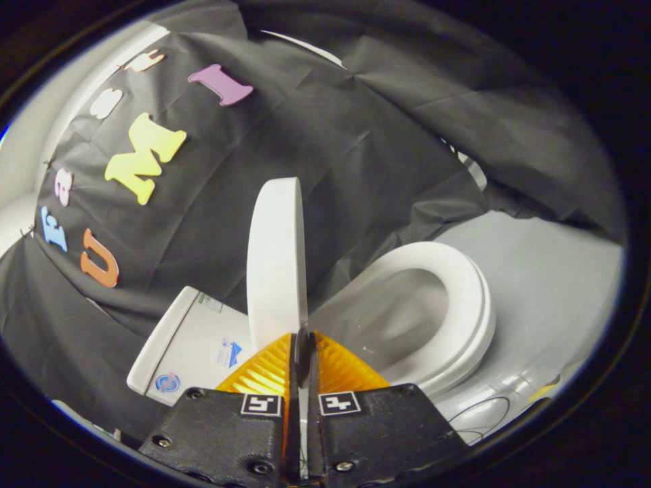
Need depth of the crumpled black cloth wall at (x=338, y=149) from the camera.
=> 87.0 cm
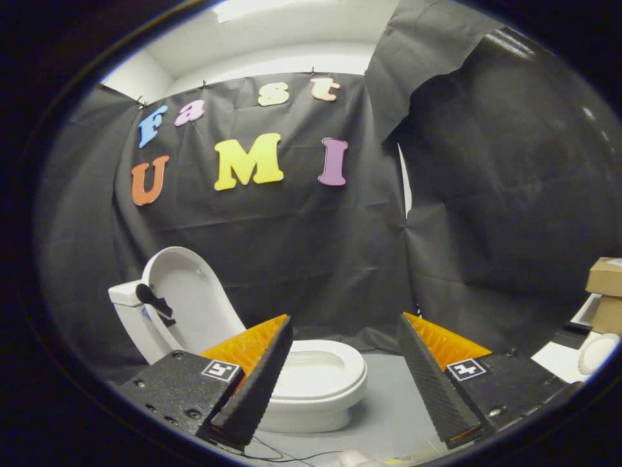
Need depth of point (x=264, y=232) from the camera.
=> 112.9 cm
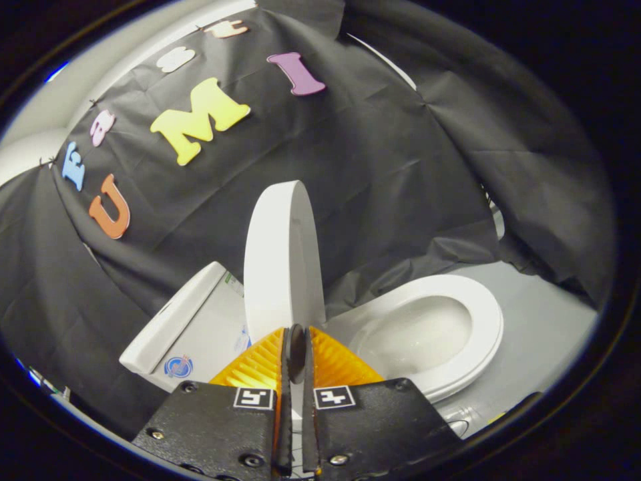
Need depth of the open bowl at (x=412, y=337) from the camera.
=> 41.0 cm
